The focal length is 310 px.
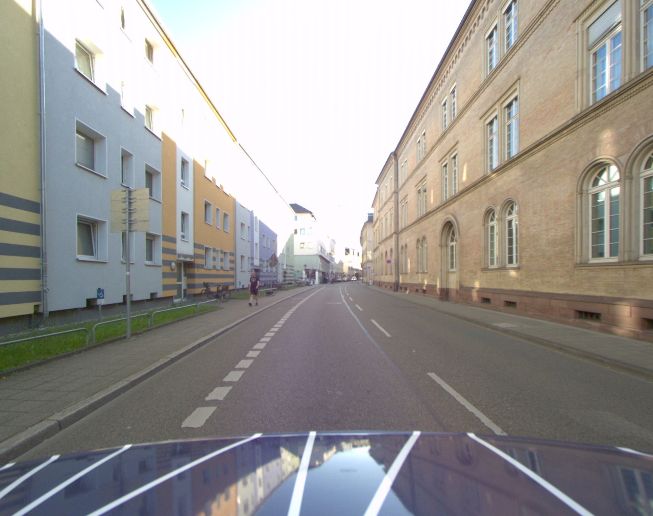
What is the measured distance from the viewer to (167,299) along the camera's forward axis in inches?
537

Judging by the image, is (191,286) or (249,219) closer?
(191,286)

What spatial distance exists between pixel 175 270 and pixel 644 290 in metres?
16.0

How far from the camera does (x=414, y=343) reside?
7.70 meters

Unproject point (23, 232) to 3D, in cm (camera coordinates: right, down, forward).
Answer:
(-728, -62, 713)

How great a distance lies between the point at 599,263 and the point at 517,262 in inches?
145

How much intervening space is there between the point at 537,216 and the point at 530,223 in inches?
16.0

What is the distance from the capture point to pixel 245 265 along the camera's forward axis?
26.5m

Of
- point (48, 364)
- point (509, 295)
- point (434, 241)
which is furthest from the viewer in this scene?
point (434, 241)

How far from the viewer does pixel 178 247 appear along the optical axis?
14.9 m

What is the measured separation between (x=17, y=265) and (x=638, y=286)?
14.4 meters

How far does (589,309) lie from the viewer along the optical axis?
8.48 metres

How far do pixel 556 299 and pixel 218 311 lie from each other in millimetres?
12378

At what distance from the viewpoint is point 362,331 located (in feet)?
30.0

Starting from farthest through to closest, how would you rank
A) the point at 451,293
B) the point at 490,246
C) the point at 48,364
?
1. the point at 451,293
2. the point at 490,246
3. the point at 48,364

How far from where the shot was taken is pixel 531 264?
11066 mm

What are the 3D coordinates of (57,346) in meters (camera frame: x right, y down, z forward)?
(-5.73, 1.88, 6.19)

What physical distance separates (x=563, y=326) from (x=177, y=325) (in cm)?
1163

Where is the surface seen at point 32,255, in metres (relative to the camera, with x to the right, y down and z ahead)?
(-7.28, -0.07, 7.32)

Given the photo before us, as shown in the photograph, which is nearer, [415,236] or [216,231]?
[216,231]

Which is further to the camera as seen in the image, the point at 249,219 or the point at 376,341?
the point at 249,219

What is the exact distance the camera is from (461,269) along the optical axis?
16747mm

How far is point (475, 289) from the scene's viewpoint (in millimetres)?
15106
